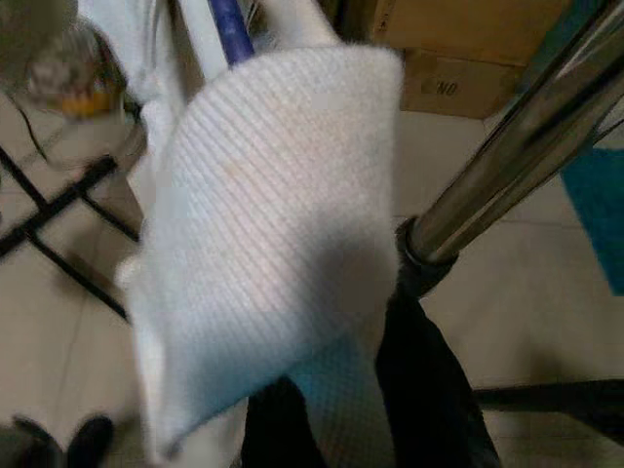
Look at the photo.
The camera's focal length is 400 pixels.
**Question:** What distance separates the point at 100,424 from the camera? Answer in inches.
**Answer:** Somewhere near 30.0 inches.

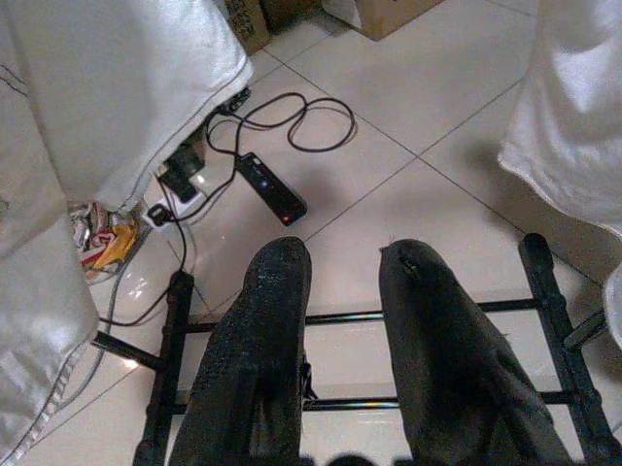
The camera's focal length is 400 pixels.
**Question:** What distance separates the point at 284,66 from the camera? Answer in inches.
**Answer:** Somewhere near 47.0 inches.

